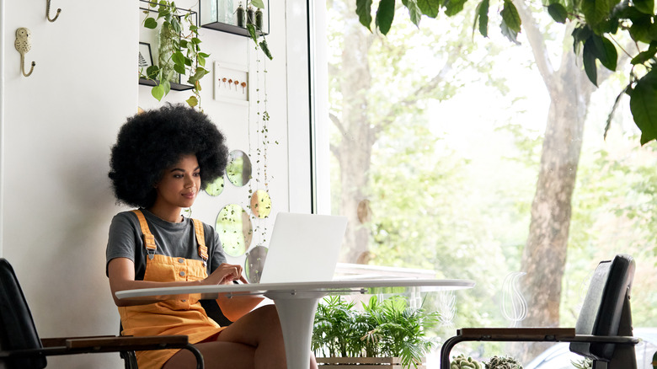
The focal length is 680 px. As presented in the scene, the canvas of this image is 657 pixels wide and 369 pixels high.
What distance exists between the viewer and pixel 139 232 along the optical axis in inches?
91.4

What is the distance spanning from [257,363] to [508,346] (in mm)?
2307

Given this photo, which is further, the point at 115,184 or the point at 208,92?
the point at 208,92

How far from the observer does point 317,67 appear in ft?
13.9

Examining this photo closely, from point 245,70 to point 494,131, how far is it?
1476 millimetres

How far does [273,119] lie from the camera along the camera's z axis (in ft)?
12.5

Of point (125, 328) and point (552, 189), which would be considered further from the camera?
point (552, 189)

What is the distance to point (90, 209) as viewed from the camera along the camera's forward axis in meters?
2.36

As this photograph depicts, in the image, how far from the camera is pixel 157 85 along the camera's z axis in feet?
9.89

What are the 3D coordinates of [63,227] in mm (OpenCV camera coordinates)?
(-876, 141, 2246)

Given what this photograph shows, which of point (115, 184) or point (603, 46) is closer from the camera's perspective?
point (603, 46)

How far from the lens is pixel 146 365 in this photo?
2.15 m

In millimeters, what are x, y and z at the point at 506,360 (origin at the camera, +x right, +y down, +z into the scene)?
(834, 827, 3182)

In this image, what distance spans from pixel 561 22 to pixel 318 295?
1.35 metres

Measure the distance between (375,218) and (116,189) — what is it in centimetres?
230

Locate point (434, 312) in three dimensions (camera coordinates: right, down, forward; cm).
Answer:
(57, 69, 365)

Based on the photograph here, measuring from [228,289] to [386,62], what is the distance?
125 inches

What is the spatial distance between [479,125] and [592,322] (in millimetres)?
2151

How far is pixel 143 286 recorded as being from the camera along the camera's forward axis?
2.05 metres

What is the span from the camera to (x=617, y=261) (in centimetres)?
192

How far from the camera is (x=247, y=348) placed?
214cm

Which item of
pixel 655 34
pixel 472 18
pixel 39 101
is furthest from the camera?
pixel 472 18

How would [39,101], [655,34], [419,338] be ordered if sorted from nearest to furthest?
[655,34]
[39,101]
[419,338]
